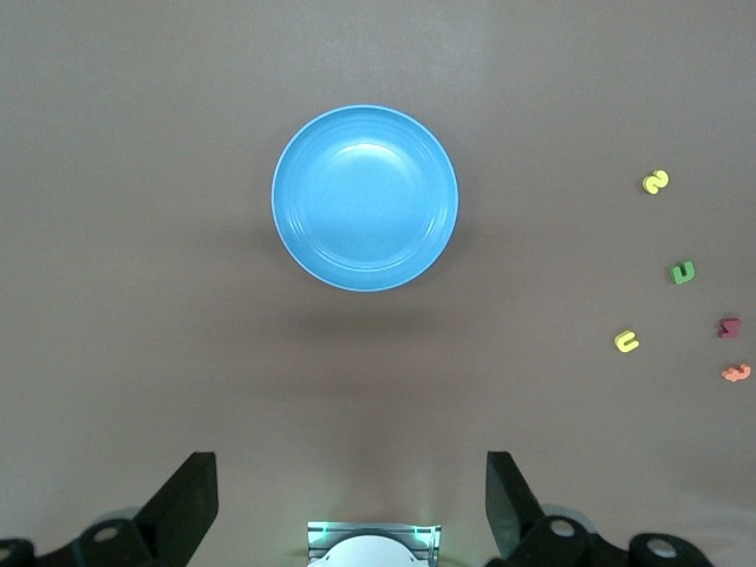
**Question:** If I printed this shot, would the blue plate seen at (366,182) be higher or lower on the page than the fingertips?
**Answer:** higher

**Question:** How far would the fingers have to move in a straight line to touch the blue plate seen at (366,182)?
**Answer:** 37.6 cm

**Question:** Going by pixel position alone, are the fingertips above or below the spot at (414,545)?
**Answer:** above

